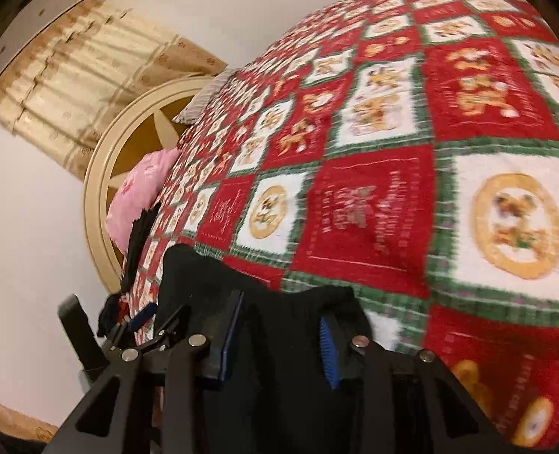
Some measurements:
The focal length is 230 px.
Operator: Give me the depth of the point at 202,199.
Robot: About 364 mm.
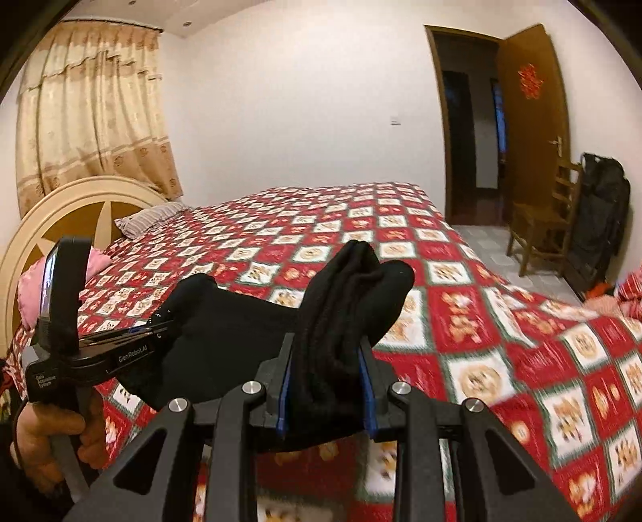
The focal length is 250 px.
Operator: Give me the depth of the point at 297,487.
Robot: About 160 mm.
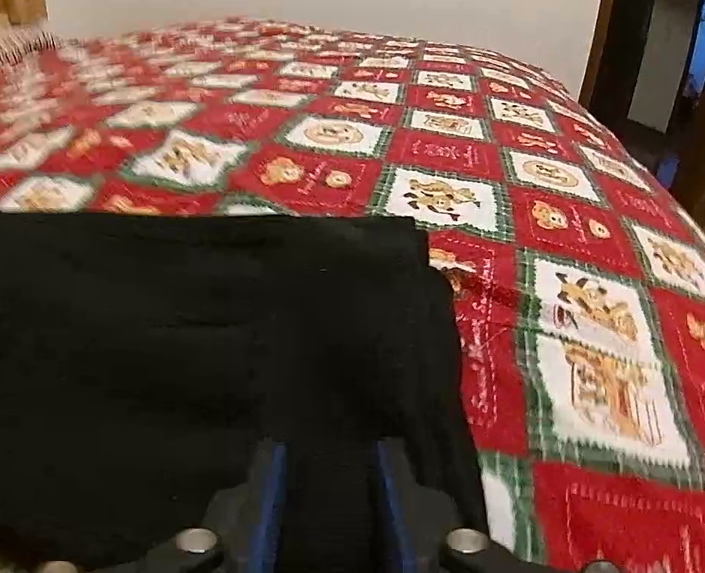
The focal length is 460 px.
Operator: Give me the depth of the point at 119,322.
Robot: About 149 mm.
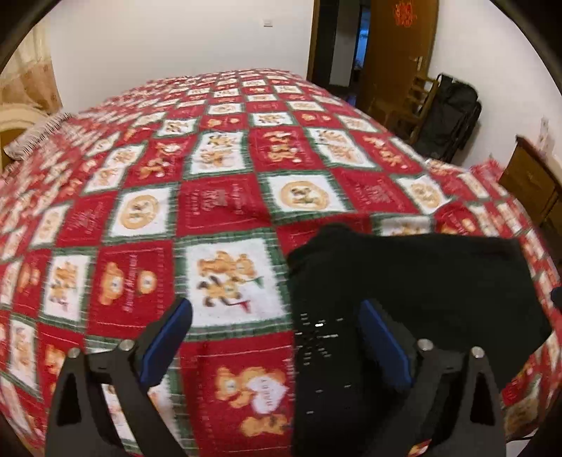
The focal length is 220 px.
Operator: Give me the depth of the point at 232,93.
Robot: About 533 mm.
